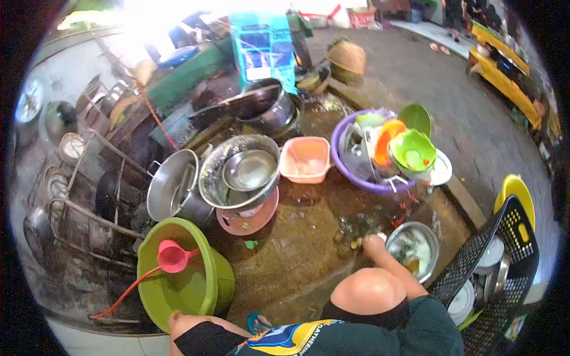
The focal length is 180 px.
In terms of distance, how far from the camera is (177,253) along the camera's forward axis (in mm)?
612

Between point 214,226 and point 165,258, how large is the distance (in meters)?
0.314

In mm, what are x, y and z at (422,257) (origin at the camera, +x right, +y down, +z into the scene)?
(519, 298, 511)

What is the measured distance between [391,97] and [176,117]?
5.025 ft

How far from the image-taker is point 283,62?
0.997 metres

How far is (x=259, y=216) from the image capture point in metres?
0.820

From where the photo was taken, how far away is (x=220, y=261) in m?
0.770

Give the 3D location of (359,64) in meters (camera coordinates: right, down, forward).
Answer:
(0.521, -0.834, 1.056)

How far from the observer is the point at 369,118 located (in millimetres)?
721

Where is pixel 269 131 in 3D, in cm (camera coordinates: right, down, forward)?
(-9.0, -23.8, 87.3)

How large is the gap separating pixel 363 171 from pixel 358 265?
0.368 meters

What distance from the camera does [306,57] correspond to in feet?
3.959

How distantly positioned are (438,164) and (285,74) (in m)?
0.988

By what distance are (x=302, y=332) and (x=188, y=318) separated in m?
0.323

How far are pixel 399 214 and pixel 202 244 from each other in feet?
2.583

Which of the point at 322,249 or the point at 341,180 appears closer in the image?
the point at 322,249

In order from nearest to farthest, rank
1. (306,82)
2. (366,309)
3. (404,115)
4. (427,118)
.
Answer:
(366,309) < (427,118) < (404,115) < (306,82)

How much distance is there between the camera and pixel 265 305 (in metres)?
0.625

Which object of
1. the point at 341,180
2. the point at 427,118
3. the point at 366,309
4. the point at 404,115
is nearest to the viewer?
the point at 366,309

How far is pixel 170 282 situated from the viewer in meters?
0.638

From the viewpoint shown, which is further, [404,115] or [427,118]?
[404,115]

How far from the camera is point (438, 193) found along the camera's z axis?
635mm
